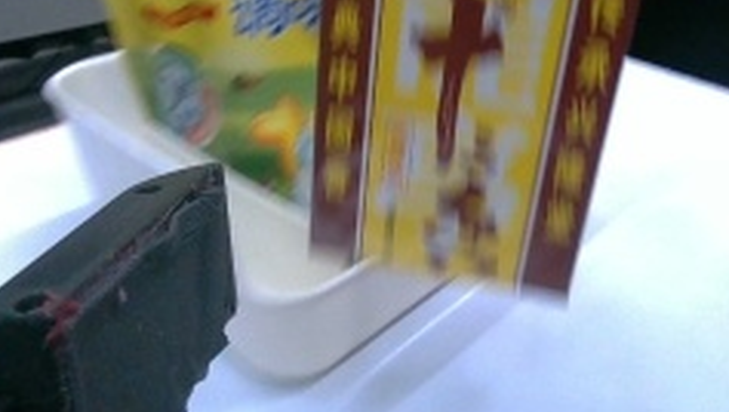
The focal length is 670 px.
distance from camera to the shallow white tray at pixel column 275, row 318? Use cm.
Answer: 23.4
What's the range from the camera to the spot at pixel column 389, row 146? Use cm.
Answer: 14.6
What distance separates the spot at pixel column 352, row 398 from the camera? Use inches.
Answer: 10.1
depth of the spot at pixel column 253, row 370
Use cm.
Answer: 27.0
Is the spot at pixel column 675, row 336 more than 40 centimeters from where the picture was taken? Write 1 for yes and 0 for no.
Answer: 0
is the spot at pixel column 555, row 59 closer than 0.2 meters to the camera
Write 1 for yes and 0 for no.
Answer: 1
